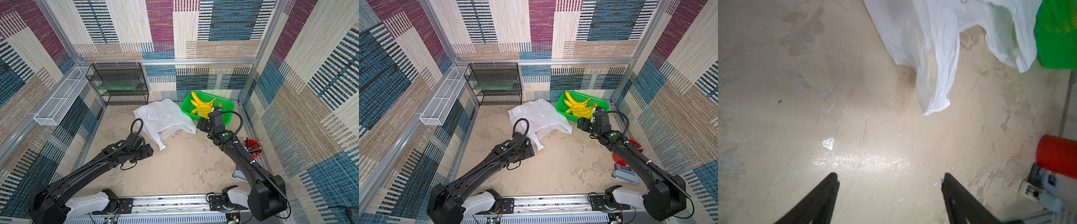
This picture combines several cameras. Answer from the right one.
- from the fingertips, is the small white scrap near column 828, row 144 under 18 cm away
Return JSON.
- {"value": true}
